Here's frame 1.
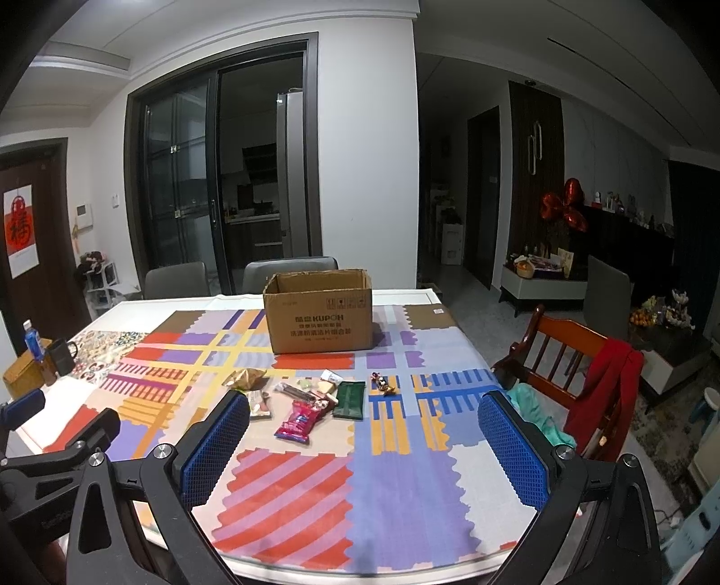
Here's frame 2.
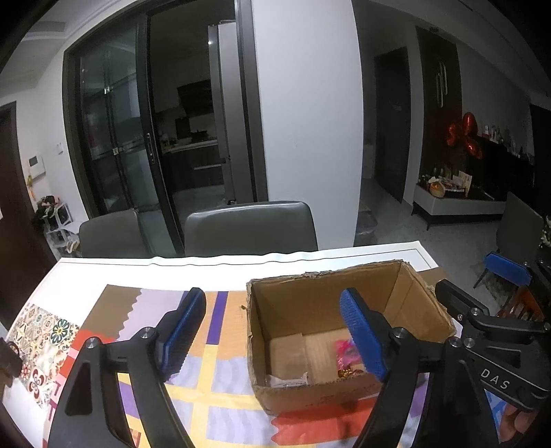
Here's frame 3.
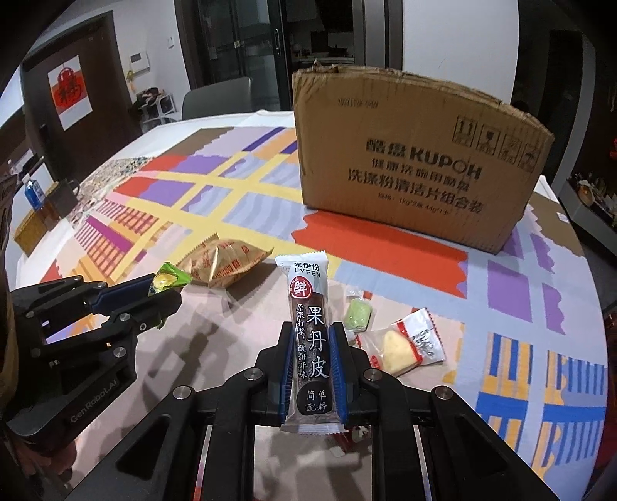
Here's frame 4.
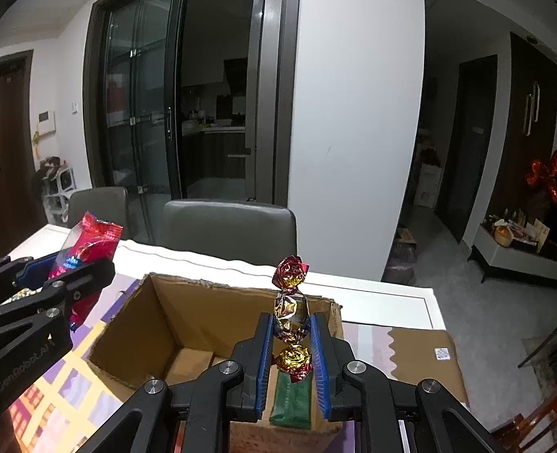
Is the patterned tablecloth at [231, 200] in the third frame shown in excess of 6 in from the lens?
yes

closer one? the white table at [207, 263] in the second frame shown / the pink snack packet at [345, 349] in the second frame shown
the pink snack packet

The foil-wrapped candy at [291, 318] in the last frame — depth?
4.3 in

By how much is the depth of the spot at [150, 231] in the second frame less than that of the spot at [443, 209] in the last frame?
43.9 in

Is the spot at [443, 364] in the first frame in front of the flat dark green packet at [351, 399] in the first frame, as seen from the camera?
no

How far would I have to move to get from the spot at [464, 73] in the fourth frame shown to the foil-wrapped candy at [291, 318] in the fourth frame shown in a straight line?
138.9 in

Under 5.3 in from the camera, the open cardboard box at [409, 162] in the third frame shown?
no

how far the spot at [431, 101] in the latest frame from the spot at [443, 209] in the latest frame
65.9 in

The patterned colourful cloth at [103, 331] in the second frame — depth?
13.5 in

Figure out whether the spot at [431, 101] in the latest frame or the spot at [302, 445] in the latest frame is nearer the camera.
the spot at [302, 445] in the latest frame

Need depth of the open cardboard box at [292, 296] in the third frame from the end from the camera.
11.4 in

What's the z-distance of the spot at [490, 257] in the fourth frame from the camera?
59.2 in

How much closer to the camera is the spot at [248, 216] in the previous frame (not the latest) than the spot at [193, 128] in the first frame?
43.5 in

